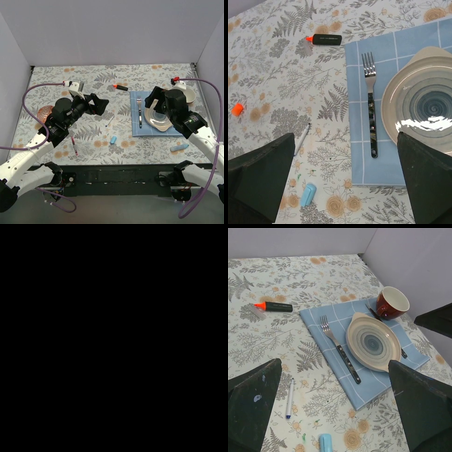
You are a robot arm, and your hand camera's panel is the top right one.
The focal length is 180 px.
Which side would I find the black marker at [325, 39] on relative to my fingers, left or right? Left.
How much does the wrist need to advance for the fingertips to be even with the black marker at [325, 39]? Roughly 33.8 centimetres.
